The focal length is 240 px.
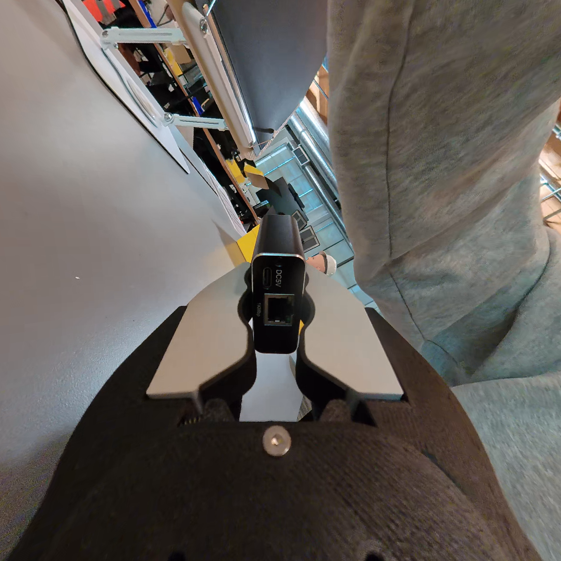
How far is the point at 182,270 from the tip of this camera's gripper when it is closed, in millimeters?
128

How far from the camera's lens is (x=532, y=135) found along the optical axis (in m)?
0.121

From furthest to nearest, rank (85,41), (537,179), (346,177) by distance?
1. (85,41)
2. (537,179)
3. (346,177)

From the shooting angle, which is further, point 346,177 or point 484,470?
point 346,177

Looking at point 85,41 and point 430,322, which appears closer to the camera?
point 430,322

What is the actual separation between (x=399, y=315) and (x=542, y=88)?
19.0cm

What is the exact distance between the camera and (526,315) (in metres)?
0.224

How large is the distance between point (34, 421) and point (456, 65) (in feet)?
0.638

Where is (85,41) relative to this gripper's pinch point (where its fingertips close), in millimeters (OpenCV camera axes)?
(-246, -294, 154)

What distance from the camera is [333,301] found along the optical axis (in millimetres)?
96

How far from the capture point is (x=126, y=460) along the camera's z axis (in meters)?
0.047

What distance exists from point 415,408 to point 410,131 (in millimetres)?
118

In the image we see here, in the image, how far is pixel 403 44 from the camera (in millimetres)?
86

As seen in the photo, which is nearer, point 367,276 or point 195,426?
point 195,426

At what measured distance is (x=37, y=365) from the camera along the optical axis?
0.272ft

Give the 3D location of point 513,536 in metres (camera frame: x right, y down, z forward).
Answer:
(0.041, 0.045, 0.041)

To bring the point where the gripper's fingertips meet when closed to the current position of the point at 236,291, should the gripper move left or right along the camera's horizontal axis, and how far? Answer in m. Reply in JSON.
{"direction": "left", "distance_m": 0.018}

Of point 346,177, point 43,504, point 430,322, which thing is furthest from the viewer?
point 430,322

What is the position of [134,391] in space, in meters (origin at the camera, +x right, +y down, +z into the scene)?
(-0.039, 0.030, 0.064)

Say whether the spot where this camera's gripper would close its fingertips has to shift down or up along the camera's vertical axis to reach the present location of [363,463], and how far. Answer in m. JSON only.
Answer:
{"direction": "down", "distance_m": 0.045}

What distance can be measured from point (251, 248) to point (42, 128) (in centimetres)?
45.5

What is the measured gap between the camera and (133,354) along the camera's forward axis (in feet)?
0.242

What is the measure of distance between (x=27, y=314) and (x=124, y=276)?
0.062 metres

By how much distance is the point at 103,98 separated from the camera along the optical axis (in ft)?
0.880

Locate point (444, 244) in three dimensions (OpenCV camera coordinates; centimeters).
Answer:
(12.8, -2.8, 18.4)

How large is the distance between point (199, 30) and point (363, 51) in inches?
12.11

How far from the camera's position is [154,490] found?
4.3 centimetres
